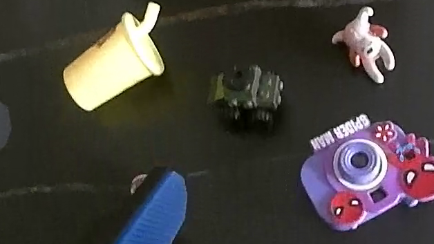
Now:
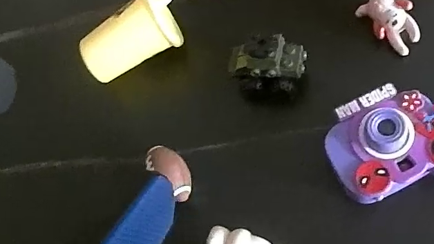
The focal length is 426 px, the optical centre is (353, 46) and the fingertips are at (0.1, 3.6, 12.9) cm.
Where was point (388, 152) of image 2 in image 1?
[361, 183]
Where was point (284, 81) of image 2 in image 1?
[261, 112]
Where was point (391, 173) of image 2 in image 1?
[364, 203]
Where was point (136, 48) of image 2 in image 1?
[118, 77]
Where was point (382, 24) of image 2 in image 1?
[357, 52]
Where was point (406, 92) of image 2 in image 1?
[380, 124]
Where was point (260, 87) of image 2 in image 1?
[238, 117]
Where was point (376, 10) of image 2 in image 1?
[352, 37]
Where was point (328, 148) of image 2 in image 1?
[304, 179]
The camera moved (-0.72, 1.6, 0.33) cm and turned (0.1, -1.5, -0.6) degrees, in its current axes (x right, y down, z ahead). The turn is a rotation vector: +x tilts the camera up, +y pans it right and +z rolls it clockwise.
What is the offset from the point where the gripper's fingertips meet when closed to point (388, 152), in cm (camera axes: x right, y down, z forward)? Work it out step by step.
In image 1: (361, 183)
Lens distortion: too large to triangulate
Depth by eye ≈ 18.1 cm
Right of the camera = (x - centre x) * depth / focal length = (388 - 353) * 18.1 / 426 = 1.5 cm
Down from the camera = (y - centre y) * depth / focal length = (152 - 46) * 18.1 / 426 = 4.5 cm
Offset = (right, down, depth) - fingertips = (1.5, 4.5, 18.1) - (0.1, 3.6, 12.9) = (1.4, 0.9, 5.2) cm
Between the fingers? no
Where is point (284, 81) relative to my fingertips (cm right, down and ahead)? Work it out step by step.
In image 1: (261, 112)
Lens distortion: small
Without the rotation = (261, 112) rotated by (-0.1, 1.5, 0.6) degrees = (272, 112)
Parallax in y = 112 - 81 = 31 px
Pixels from centre = 112 - 46 = 66 px
Depth = (focal length * move down - pixels from centre * move ahead) / parallax = (426 * 1.6 - 66 * 0.33) / 31 = (681.6 - 21.78) / 31 = 659.82 / 31 = 21.3 cm
Right of the camera = (x - centre x) * depth / focal length = (284 - 353) * 21.3 / 426 = -3.5 cm
Down from the camera = (y - centre y) * depth / focal length = (81 - 46) * 21.3 / 426 = 1.8 cm
Offset = (right, down, depth) - fingertips = (-3.5, 1.8, 21.3) - (0.1, 3.6, 12.9) = (-3.6, -1.8, 8.4) cm
Between the fingers? no
